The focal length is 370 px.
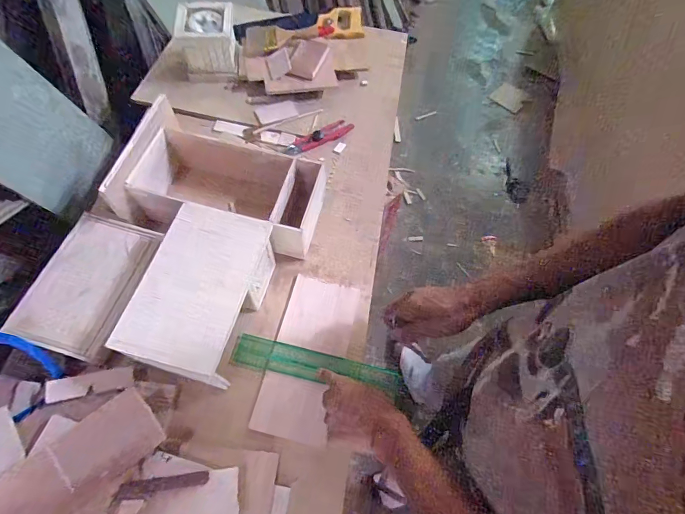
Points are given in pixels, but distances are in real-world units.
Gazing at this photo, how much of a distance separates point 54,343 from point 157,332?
18.2 cm

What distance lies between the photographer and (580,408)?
243 millimetres

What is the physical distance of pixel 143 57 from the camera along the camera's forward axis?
1.047 metres

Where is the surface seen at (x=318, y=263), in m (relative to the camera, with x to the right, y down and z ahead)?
(-0.042, 0.012, 0.666)

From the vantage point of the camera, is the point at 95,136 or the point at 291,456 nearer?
the point at 291,456

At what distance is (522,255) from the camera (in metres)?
1.615

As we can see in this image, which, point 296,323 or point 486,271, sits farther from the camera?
point 486,271

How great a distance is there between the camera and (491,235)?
1.650m

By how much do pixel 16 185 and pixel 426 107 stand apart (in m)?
1.940

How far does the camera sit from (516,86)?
2223 mm

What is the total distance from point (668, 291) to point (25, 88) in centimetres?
101.4

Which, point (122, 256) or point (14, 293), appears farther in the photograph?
point (14, 293)

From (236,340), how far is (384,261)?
0.985 meters

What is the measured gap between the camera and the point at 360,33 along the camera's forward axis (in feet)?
3.084

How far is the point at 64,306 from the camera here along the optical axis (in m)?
0.561

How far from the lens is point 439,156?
1.912 meters

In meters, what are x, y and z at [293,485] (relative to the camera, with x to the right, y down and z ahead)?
(-0.067, 0.316, 0.518)

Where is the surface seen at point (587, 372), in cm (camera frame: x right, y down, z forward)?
(16.4, 7.7, 24.7)

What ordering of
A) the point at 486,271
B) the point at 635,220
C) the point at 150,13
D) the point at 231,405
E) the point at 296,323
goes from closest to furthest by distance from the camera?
1. the point at 231,405
2. the point at 296,323
3. the point at 150,13
4. the point at 635,220
5. the point at 486,271

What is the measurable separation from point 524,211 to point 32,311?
1.724 m

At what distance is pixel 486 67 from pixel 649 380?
2.432 m

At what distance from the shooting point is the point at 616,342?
9.15 inches

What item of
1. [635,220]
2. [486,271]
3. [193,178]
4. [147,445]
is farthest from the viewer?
[486,271]
